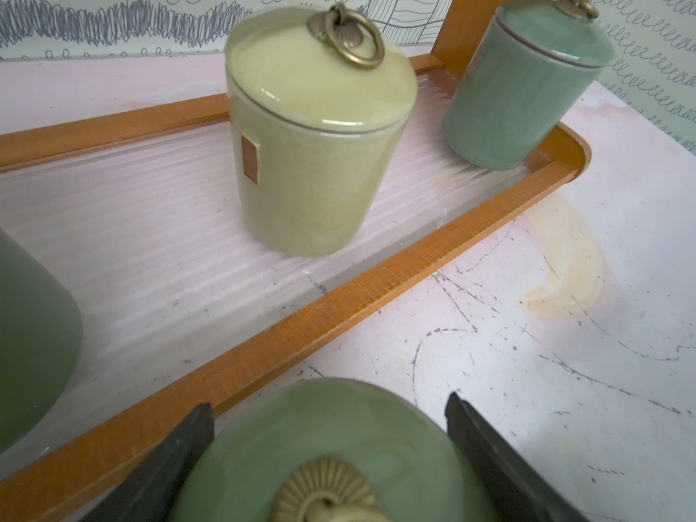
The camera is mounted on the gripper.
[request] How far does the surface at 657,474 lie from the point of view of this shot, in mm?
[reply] 174
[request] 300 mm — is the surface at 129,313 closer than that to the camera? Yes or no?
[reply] Yes.
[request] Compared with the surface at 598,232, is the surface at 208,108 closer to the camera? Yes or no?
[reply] Yes.
